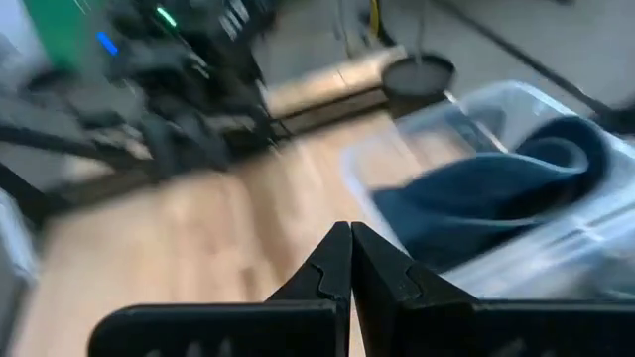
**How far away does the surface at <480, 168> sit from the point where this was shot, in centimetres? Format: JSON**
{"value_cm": 28.6}

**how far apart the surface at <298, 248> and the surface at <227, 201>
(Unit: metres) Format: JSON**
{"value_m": 0.150}

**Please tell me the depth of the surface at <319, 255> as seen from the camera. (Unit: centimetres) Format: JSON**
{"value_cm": 7.8}

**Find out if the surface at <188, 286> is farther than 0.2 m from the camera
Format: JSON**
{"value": true}

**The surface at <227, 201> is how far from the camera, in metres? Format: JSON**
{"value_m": 0.522}

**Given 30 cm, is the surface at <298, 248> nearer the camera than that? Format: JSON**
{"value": false}

